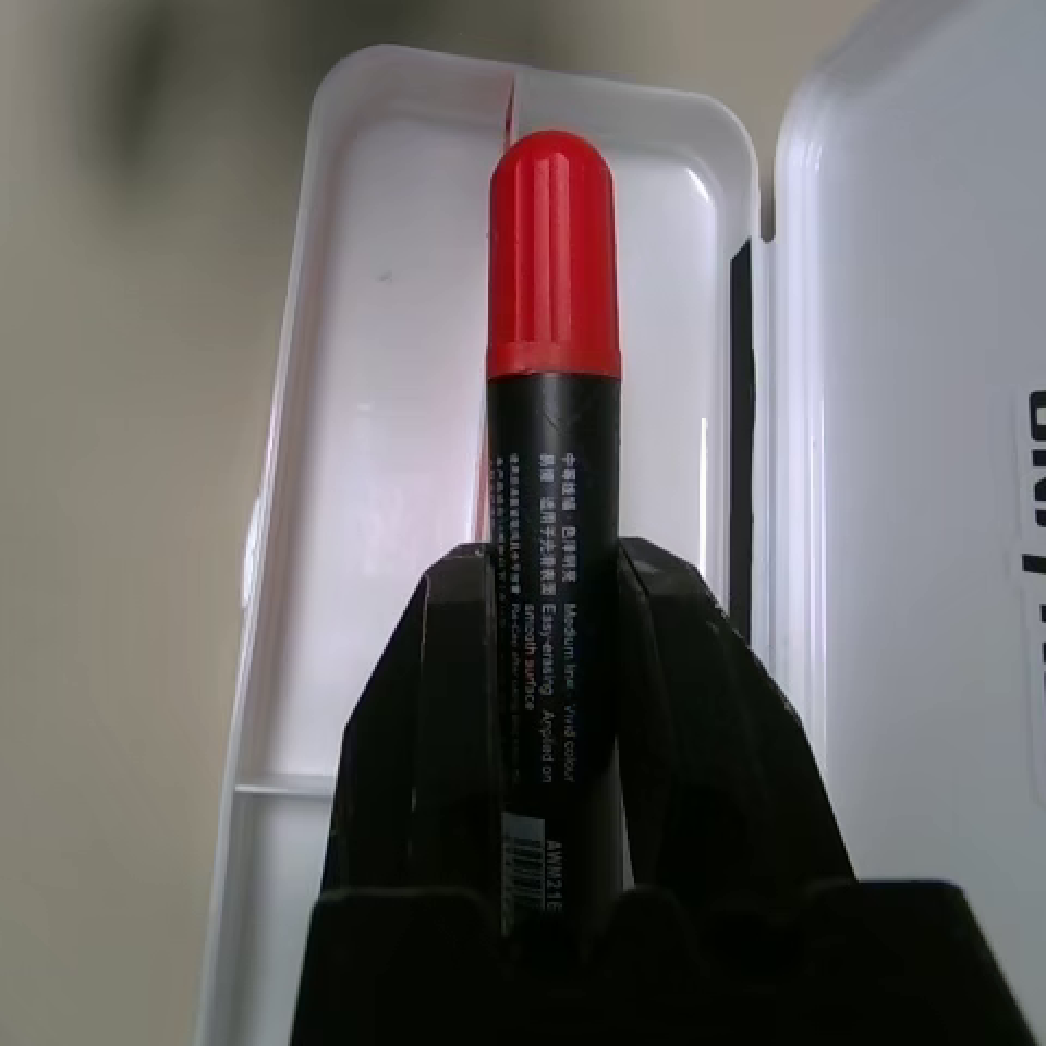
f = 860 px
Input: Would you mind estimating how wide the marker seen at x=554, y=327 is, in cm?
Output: 1.6cm
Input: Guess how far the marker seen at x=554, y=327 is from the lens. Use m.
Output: 0.111m
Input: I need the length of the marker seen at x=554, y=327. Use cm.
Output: 10.1cm
